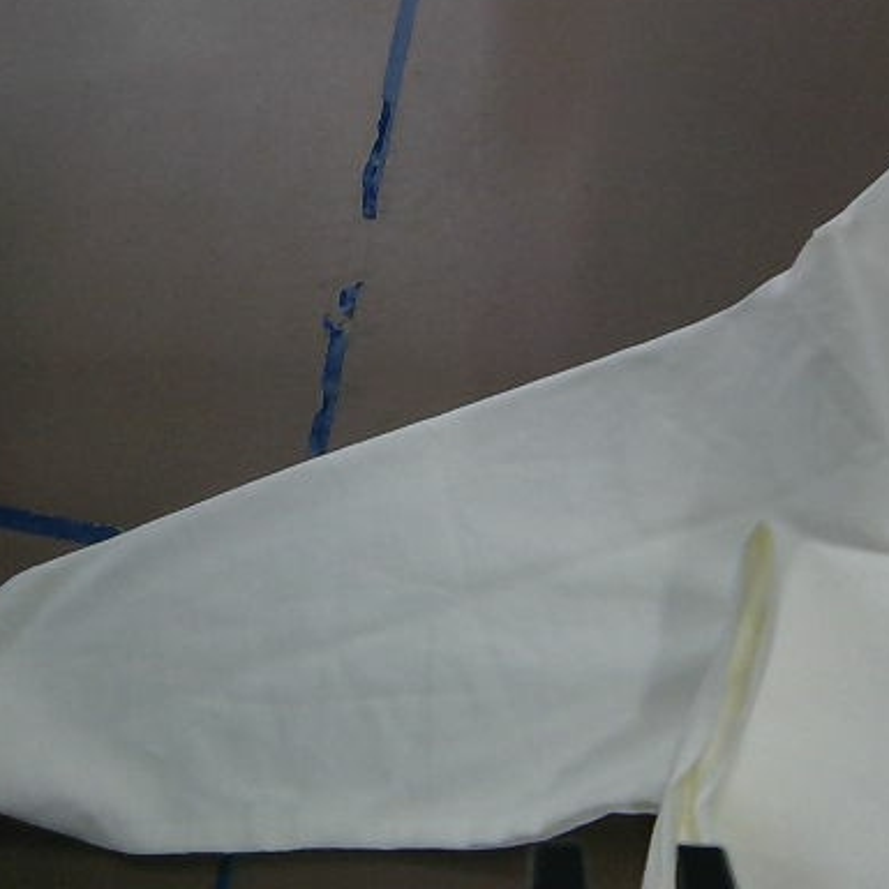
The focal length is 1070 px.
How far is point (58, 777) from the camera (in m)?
0.434
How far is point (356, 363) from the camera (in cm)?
42.3
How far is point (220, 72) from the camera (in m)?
0.524
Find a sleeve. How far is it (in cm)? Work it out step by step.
Position in the image: (432, 636)
Opposite edges: (387, 438), (563, 827)
Size in the image = sqrt((563 - 387)^2 + (827 - 438)^2) = 427 px
True size: about 14.9 cm
Distance from the camera = focal length * true size / size in the image = 1070 * 14.9 / 427 = 37.3 cm
